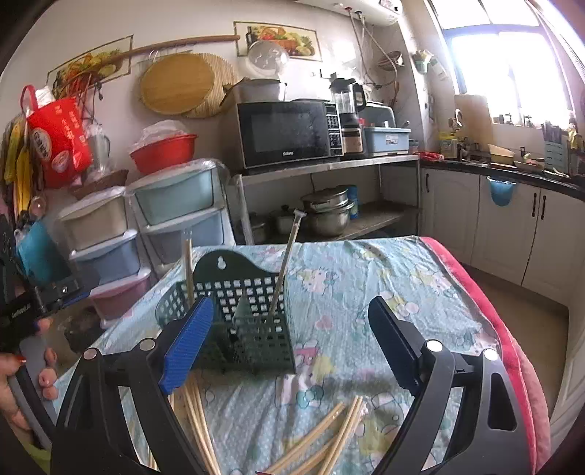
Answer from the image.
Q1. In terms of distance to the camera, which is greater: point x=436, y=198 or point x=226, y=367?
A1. point x=436, y=198

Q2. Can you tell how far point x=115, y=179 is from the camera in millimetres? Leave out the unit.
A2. 631

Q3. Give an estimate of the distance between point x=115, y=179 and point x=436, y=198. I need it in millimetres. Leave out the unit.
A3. 1708

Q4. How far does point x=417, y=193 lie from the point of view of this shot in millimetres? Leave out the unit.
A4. 1310

